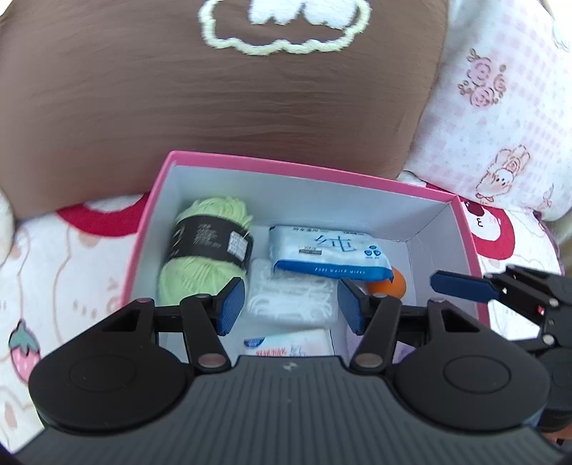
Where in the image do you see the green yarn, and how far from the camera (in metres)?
[203,250], 0.201 metres

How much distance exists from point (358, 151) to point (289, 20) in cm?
16.0

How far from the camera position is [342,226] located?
0.980 feet

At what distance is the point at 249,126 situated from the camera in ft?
0.796

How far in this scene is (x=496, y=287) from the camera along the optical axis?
0.463ft

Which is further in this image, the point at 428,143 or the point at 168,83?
the point at 428,143

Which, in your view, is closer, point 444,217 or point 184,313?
point 184,313

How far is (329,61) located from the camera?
21.1 cm

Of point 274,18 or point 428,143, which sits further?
point 428,143

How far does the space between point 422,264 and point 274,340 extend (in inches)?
7.54

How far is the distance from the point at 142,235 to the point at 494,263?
470 mm

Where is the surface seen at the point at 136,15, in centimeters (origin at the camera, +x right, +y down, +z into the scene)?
(-14.3, -19.3, 16.4)

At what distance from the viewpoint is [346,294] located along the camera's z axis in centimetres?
12.4

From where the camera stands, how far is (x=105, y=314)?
0.219m

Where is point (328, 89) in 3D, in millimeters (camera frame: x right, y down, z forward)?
(38, -124, 228)

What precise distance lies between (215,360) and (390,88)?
27.5cm

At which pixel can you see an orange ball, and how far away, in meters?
[391,284], 0.257 meters

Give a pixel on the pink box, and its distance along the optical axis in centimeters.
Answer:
(310, 170), 22.2 centimeters

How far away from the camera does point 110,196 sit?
277mm

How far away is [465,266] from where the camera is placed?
21.4 cm

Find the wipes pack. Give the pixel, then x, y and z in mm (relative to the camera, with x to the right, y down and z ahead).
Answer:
(330, 252), at (39, 29, 242)
